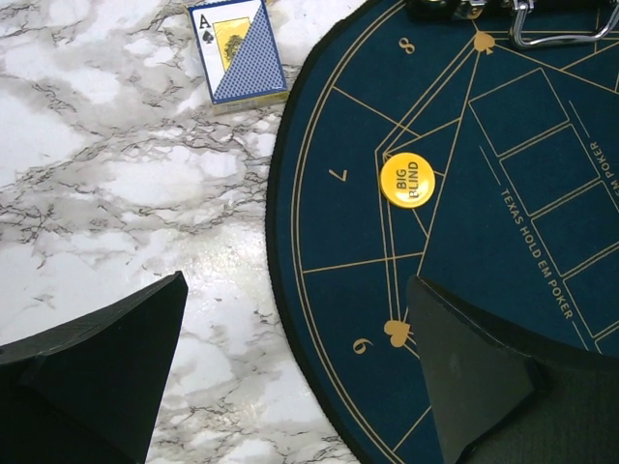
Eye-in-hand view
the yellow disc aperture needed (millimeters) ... 50
